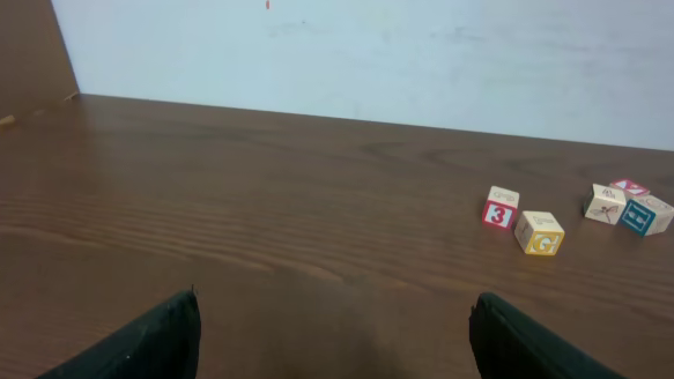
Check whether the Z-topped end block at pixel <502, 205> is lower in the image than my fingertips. no
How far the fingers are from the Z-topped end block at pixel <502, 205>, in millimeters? 328 millimeters
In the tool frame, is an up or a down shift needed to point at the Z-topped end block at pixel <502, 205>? down
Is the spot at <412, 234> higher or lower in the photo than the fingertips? higher
